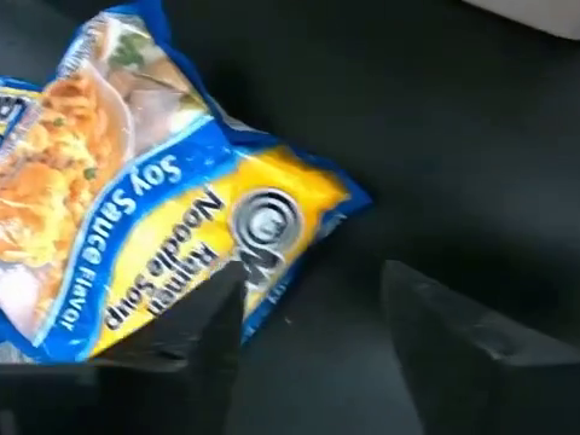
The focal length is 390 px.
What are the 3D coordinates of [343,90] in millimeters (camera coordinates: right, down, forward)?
(20, -48, 148)

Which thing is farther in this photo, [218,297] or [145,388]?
[218,297]

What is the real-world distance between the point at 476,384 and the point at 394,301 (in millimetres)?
33

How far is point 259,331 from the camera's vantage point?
0.526 ft

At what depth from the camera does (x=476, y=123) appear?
0.13 meters

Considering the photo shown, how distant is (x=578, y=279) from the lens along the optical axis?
122 millimetres

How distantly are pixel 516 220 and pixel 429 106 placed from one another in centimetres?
4.8

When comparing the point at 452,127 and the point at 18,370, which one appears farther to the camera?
the point at 452,127

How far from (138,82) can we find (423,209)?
10.4 centimetres

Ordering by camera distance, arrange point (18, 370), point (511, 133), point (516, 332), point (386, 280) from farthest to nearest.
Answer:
point (511, 133) → point (386, 280) → point (516, 332) → point (18, 370)

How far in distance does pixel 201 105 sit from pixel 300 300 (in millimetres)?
81

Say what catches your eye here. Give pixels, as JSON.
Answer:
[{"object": "blue-and-yellow packet", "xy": [108, 207]}]

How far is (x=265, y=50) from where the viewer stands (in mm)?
159

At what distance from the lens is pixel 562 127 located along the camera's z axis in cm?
12.3

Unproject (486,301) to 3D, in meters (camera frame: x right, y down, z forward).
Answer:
(0.065, 0.028, 0.131)

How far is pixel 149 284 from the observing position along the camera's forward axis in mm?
129

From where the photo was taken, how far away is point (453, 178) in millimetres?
134

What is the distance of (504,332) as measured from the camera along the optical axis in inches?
2.63
